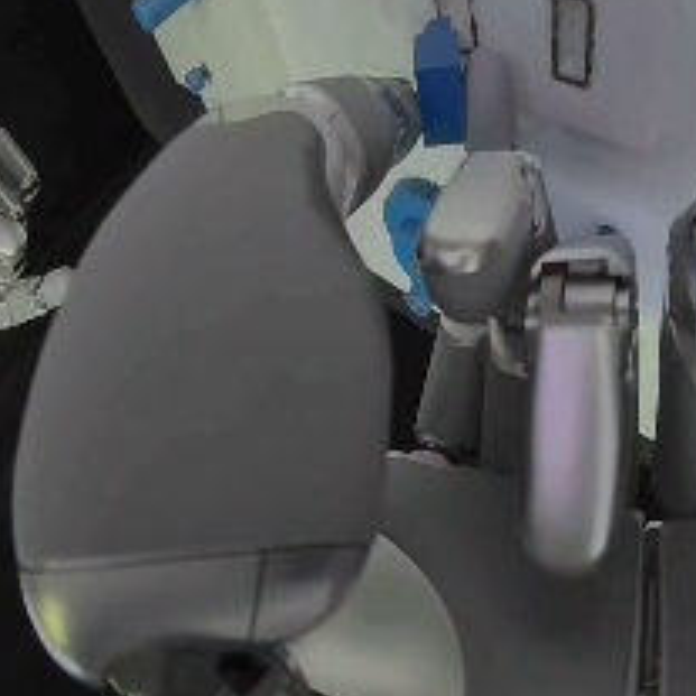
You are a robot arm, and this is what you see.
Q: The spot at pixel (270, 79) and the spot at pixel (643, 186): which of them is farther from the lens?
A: spot at pixel (270, 79)
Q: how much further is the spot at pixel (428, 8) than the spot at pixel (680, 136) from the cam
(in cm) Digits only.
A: 2.4
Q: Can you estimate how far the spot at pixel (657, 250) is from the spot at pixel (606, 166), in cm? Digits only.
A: 3.4
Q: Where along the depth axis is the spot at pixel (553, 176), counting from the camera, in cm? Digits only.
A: 15.1
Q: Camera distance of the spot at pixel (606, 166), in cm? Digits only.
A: 12.9
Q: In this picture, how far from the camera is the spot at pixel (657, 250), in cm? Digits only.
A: 13.9
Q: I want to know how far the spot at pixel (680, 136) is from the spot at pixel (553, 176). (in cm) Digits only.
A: 5.3
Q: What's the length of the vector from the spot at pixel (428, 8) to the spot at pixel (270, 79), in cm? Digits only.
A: 12.1
